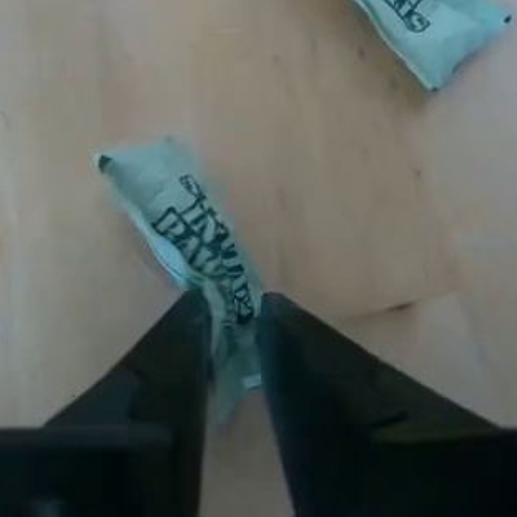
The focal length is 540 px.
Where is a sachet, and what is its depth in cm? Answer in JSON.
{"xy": [190, 235], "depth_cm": 10.1}
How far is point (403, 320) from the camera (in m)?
0.111
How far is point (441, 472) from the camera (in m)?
0.044
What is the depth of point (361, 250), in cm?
11.5
